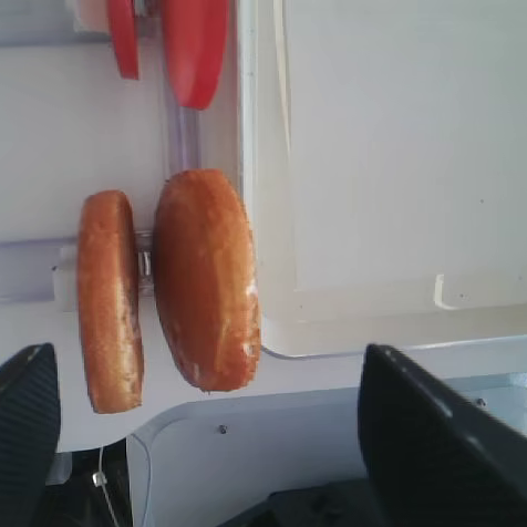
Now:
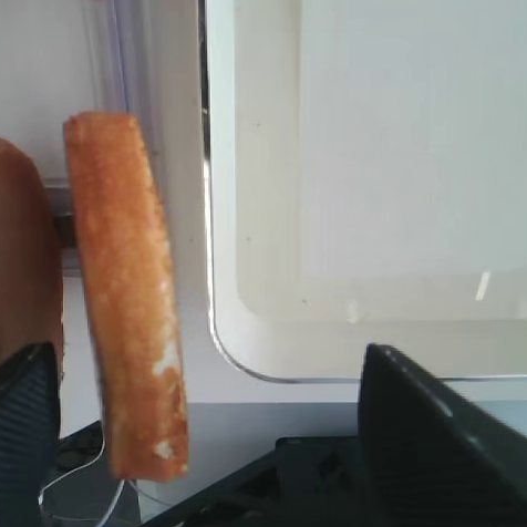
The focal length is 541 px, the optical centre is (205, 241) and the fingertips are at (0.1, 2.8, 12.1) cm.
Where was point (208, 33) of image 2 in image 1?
[243, 126]
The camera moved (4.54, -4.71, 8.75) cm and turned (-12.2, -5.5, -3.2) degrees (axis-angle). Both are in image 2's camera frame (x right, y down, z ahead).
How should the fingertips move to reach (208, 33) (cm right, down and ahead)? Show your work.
Match in image 1: (243, 126)
Lens distortion: small
With the camera's turn undone = (243, 126) rotated by (12.2, 5.5, 3.2) degrees = (311, 0)
Disparity in x = 311 - 208 = 103 px
Pixels from centre = 311 - 205 = 106 px
Depth = (focal length × move right - pixels from centre × move ahead) / disparity = (541 × 4.54 - 106 × 8.75) / 103 = (2456.14 - 927.5) / 103 = 1528.64 / 103 = 14.8 cm
Right of the camera = (x - centre x) × depth / focal length = (208 - 205) × 14.8 / 541 = 0.1 cm
Down from the camera = (y - centre y) × depth / focal length = (33 - 241) × 14.8 / 541 = -5.7 cm
Offset = (right, down, depth) - fingertips = (0.1, -5.7, 14.8) - (0.1, 2.8, 12.1) = (0.0, -8.5, 2.7) cm
Is that point where the fingertips would close? no
